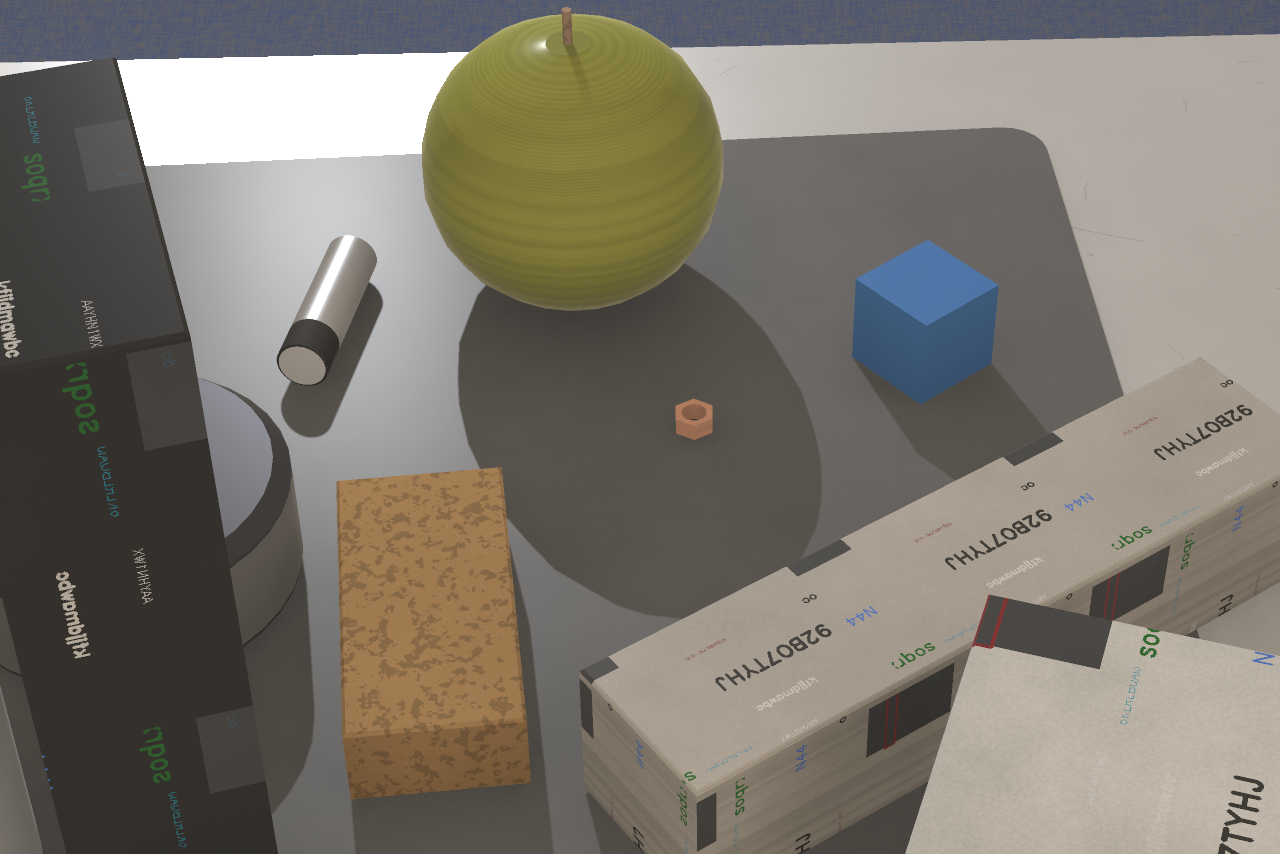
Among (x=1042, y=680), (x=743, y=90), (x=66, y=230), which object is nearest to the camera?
(x=66, y=230)

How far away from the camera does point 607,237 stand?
2.168 feet

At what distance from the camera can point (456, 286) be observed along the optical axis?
71.5 cm

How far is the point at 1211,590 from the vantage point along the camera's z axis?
600mm

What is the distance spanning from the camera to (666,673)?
0.55 m

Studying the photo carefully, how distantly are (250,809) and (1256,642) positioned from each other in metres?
0.25

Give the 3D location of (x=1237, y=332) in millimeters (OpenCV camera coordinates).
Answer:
(164, -26, 695)

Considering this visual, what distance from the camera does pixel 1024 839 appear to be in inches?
18.80

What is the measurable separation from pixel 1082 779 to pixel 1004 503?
0.354 feet

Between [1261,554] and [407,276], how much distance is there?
25.3 centimetres

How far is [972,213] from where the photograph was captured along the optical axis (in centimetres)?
73.7

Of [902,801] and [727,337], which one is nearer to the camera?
[902,801]

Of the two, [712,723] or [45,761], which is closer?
[45,761]

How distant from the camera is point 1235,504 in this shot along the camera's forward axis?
58.4 cm

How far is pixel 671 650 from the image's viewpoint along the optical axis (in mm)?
550

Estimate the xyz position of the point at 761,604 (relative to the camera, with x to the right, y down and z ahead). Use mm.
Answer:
(27, 39, 560)

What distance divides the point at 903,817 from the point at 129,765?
0.589 feet
